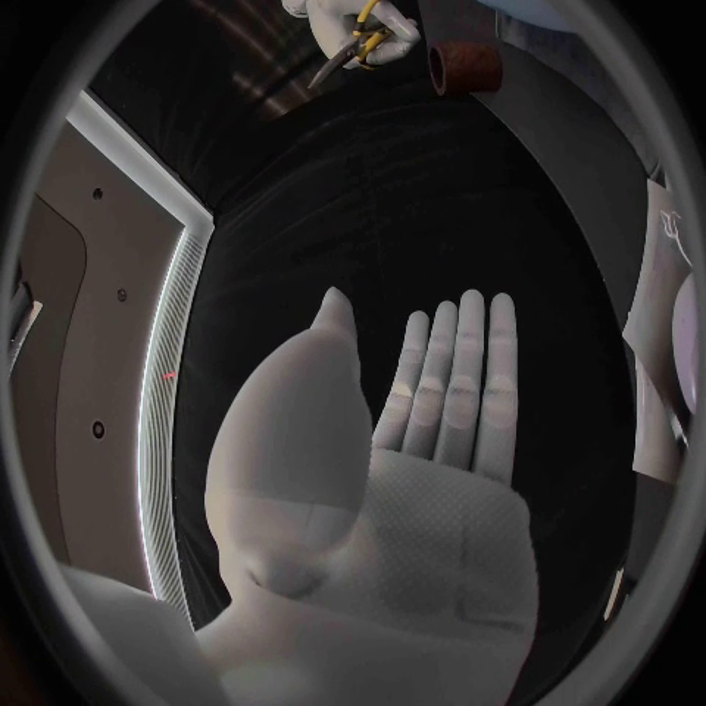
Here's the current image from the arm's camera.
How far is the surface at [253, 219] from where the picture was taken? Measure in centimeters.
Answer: 99.5 centimeters
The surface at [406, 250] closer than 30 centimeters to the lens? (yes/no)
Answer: no
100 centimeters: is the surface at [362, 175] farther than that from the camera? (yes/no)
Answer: no
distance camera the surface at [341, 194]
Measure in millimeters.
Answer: 753 millimeters
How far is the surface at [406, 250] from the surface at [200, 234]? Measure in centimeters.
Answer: 151.1 centimeters
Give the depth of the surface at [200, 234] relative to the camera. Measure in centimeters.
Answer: 113.6 centimeters
